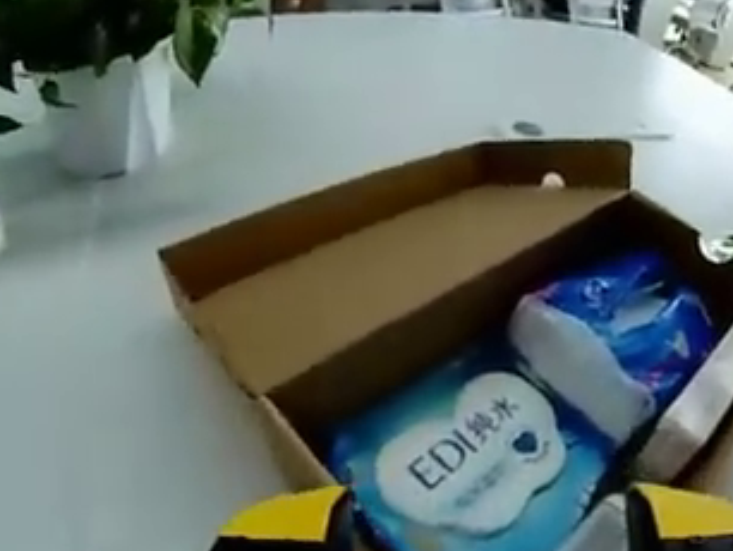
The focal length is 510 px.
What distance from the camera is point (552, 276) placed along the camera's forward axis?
31.1cm

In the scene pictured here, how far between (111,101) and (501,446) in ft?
1.441

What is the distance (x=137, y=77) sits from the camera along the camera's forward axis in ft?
1.381

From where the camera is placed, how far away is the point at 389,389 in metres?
0.264

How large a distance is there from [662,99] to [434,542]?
0.844 meters

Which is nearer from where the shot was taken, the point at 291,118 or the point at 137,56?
the point at 137,56

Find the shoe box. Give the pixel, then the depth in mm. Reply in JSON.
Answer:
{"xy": [336, 300], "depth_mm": 269}

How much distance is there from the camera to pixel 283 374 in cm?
20.9

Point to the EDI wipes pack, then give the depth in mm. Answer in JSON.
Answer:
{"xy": [470, 463], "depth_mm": 240}

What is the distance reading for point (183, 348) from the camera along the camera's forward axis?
0.327 metres

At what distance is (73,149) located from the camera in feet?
1.471

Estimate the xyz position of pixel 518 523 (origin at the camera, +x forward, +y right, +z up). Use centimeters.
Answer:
(21.9, 6.9, -12.2)

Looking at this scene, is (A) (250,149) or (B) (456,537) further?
(A) (250,149)

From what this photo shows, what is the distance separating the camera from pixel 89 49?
356 millimetres

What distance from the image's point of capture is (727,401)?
21.8 cm

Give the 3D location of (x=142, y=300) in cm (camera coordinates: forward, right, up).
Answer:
(35.7, -17.2, -1.8)

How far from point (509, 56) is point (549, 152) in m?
0.521

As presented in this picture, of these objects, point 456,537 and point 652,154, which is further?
point 652,154

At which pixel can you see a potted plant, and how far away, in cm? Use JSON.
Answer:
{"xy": [106, 1], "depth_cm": 33.7}

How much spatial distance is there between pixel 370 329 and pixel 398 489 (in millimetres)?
80
